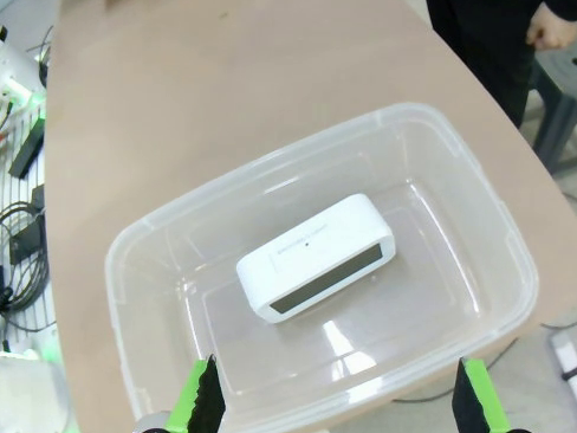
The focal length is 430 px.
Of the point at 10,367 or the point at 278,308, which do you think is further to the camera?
the point at 10,367

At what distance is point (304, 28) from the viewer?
57.0 cm

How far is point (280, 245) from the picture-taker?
1.190 feet

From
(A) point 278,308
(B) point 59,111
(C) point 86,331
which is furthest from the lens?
(B) point 59,111

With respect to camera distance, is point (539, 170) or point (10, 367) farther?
point (10, 367)

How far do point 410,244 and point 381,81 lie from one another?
0.213 metres

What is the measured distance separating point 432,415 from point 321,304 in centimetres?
93.0

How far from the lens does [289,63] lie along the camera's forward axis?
0.548 metres

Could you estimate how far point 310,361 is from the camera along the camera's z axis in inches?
15.24

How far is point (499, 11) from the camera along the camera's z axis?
58.7 cm

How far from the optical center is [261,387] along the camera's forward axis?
15.28 inches

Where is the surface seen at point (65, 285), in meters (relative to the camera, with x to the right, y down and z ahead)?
(-0.290, 0.085, 0.502)

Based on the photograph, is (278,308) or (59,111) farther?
(59,111)

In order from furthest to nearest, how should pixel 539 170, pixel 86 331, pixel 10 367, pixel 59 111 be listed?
pixel 59 111 > pixel 10 367 > pixel 86 331 > pixel 539 170

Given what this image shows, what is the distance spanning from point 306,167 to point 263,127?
15.6cm

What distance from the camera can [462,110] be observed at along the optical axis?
1.482 ft

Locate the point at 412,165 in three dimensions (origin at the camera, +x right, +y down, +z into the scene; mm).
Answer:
(120, -51, 407)

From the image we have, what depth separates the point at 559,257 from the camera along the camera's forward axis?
1.178ft

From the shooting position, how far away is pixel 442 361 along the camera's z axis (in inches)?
10.41

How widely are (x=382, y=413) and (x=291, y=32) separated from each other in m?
1.044

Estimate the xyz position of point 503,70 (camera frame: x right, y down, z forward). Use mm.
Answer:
(410, -290, 729)

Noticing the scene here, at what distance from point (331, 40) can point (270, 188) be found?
10.80 inches

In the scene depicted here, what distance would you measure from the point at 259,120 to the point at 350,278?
0.785 ft
